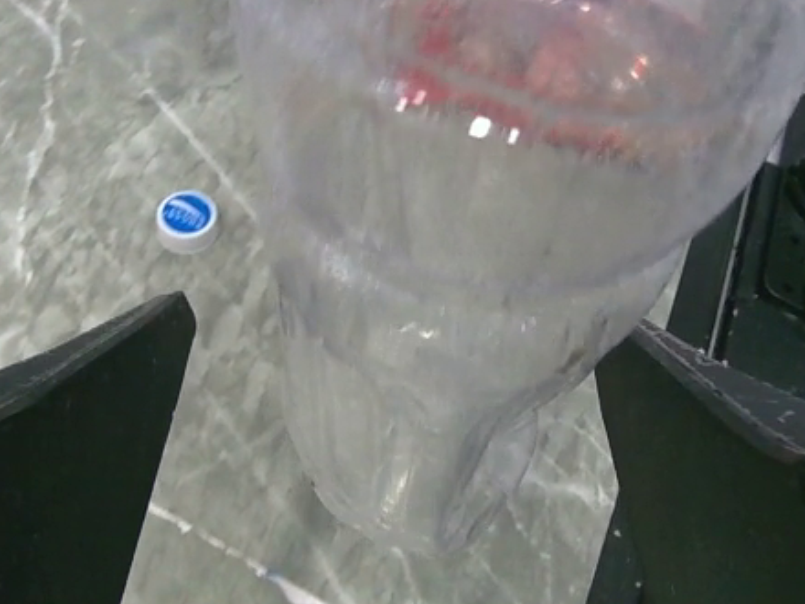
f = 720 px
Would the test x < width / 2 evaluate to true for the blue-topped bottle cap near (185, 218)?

yes

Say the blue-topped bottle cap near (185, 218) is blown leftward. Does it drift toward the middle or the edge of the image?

the edge

